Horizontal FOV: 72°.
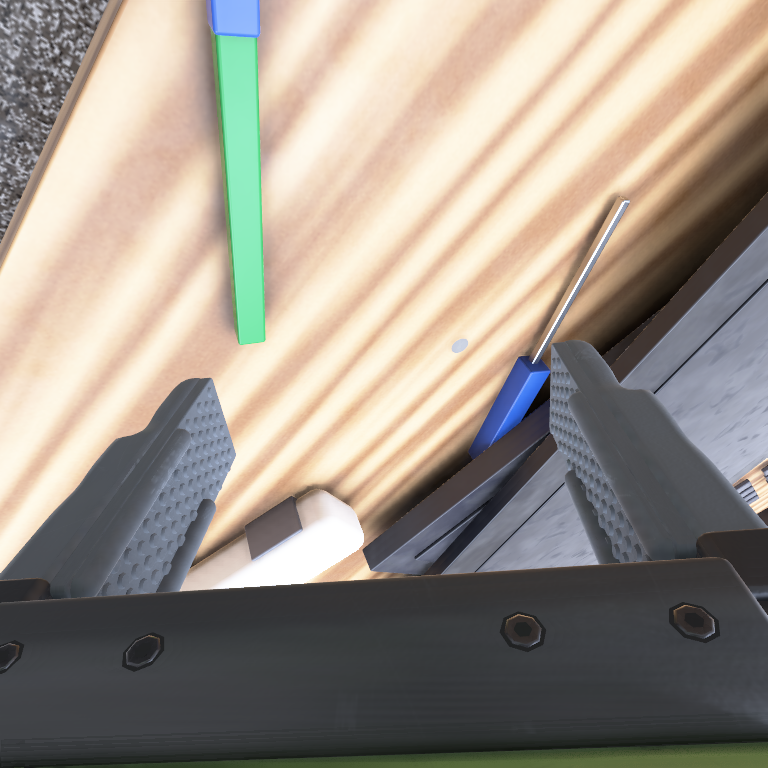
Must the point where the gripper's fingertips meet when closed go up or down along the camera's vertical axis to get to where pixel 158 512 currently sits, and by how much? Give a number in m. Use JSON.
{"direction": "down", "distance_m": 0.023}

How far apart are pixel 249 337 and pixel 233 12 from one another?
17.7cm

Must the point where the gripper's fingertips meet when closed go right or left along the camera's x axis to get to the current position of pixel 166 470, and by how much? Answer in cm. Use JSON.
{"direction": "left", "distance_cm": 4.7}

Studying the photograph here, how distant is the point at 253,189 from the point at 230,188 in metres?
0.012

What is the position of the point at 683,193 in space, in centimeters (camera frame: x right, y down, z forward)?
(24.0, -15.3, 42.2)

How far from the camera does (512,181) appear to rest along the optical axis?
35.4cm

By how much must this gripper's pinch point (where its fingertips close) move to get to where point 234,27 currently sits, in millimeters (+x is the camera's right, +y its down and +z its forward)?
(-63, -157, 70)

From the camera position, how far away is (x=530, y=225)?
38.7 cm

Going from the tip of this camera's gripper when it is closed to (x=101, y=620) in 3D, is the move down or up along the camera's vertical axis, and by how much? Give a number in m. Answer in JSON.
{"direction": "down", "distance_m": 0.024}

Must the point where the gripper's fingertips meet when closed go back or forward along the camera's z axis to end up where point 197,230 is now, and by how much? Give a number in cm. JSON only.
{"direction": "forward", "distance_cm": 14.7}

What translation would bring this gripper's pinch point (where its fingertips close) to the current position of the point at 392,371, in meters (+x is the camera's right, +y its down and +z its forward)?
(0.007, -0.016, 0.292)

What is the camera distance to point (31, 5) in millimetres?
762

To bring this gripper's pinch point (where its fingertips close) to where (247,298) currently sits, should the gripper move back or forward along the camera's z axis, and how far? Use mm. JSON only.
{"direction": "forward", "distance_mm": 169}

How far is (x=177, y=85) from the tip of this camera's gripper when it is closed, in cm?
19.9

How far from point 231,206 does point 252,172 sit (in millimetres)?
21

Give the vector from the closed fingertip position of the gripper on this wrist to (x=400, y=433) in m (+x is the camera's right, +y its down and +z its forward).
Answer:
(0.016, 0.043, 0.360)

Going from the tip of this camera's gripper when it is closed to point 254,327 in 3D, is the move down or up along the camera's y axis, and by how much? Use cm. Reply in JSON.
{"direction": "up", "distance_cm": 4.2}

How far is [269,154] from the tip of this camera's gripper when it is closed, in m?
0.195

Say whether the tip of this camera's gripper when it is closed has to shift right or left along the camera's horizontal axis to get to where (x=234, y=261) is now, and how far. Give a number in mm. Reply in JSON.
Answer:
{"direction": "left", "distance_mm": 86}

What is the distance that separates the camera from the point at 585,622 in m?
0.057
